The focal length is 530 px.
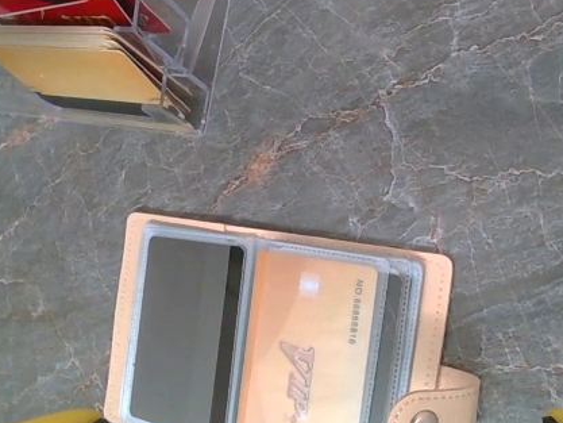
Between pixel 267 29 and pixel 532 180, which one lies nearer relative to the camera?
pixel 532 180

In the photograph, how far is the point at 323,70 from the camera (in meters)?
0.228

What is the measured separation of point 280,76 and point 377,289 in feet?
0.344

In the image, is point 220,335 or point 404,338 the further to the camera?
point 220,335

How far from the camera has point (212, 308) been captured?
234 millimetres

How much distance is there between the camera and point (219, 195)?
248mm

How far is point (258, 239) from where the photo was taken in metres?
0.228

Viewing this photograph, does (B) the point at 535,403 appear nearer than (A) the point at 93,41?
Yes

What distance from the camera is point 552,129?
0.182 m

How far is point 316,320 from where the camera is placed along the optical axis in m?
0.209

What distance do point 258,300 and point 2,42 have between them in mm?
156

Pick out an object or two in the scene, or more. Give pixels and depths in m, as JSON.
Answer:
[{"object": "card holder", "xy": [274, 368], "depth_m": 0.216}]

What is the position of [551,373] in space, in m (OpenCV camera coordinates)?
(0.094, 0.057, 0.175)

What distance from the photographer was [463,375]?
187 mm

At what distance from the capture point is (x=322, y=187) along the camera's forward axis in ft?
0.733

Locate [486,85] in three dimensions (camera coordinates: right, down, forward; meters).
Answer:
(0.077, -0.047, 0.194)

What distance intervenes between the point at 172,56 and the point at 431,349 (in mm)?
182

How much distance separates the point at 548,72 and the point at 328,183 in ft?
0.305
